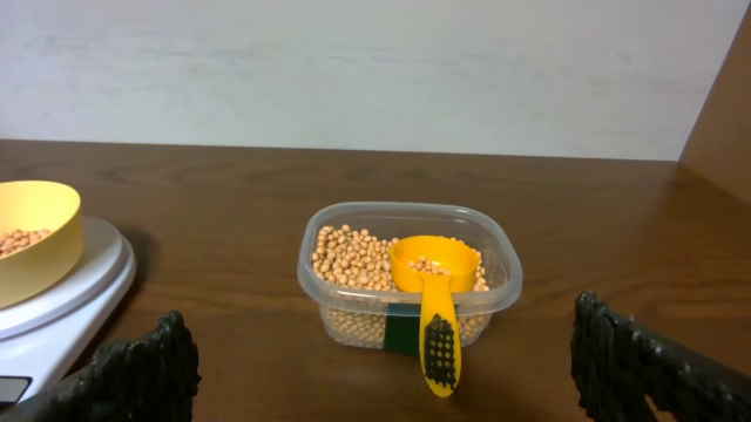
### The yellow scoop at pixel 450,256 is on the left or the right of the end effector? Answer in a sentence.
I'd say right.

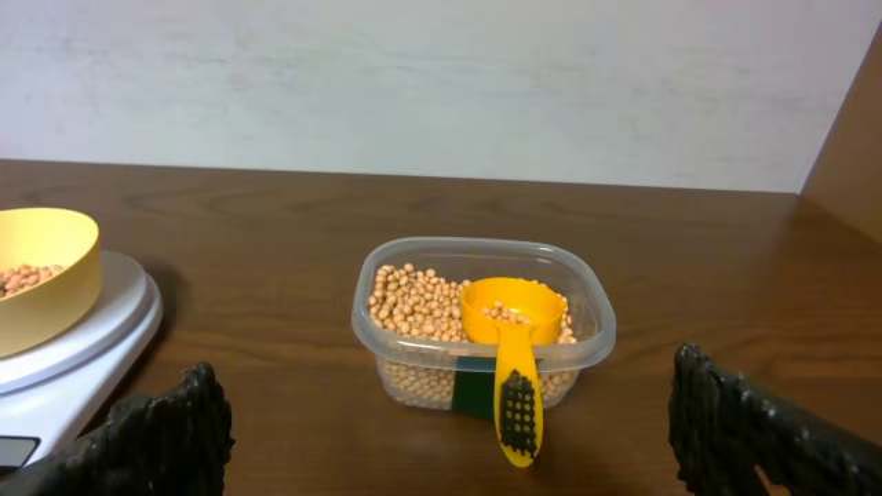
### The yellow scoop at pixel 528,298 is on the left or the right of the end effector? Answer in a sentence.
I'd say right.

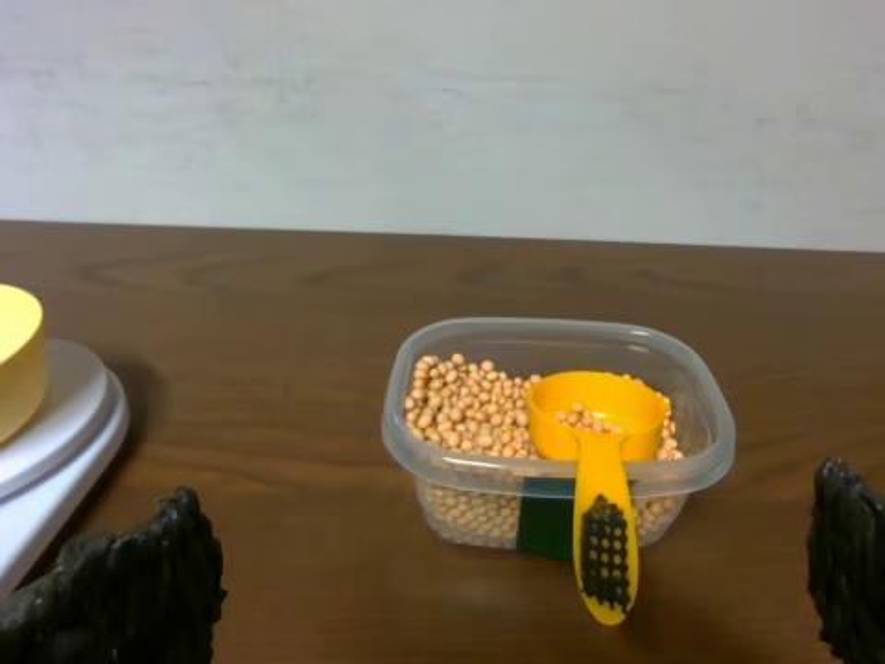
### The yellow scoop at pixel 622,403 is on the left or the right of the end effector? Answer in a sentence.
I'd say right.

